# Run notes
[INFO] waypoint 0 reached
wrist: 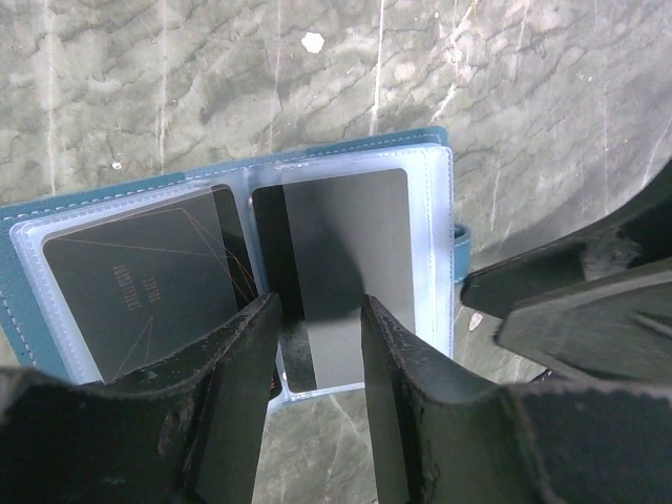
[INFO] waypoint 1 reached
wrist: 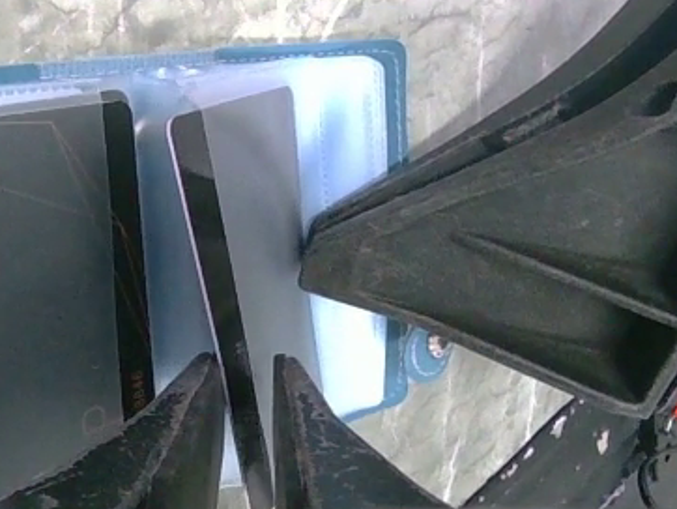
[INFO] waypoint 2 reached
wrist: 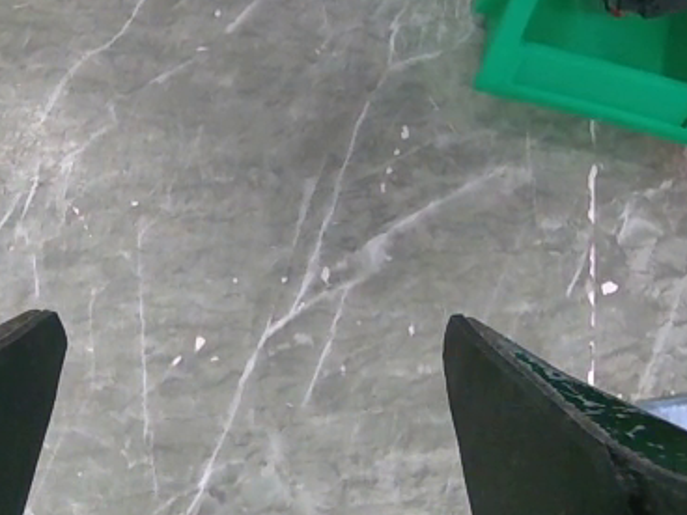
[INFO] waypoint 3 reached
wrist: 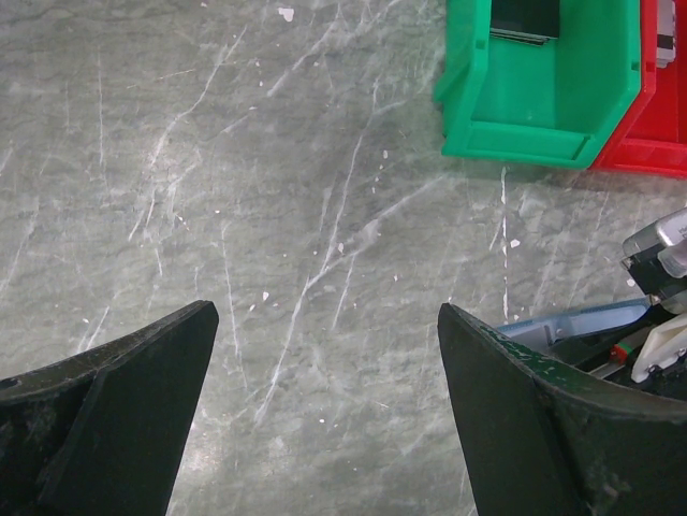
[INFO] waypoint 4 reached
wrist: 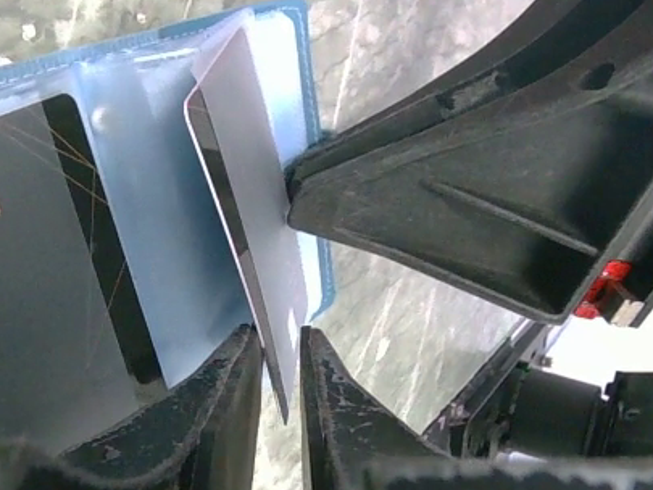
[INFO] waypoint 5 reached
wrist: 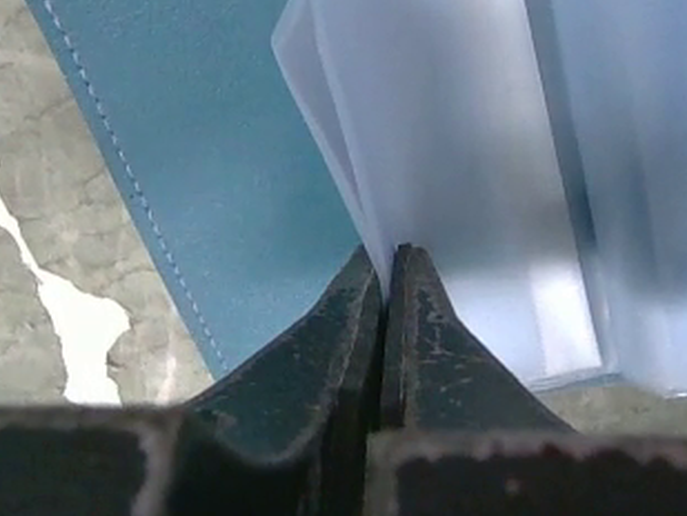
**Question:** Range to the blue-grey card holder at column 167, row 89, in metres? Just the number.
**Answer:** 0.144

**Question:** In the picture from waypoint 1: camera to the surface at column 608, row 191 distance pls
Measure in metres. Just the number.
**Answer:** 0.151

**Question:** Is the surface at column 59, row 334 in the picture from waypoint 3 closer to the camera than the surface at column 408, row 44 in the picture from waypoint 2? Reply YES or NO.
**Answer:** YES.

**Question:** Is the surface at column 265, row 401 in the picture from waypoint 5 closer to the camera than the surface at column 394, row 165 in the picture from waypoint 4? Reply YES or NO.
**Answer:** YES.

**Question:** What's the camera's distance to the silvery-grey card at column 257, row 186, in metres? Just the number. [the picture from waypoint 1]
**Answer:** 0.162

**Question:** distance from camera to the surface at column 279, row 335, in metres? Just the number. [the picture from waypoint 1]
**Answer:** 0.171

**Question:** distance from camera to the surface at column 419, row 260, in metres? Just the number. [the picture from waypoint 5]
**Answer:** 0.134

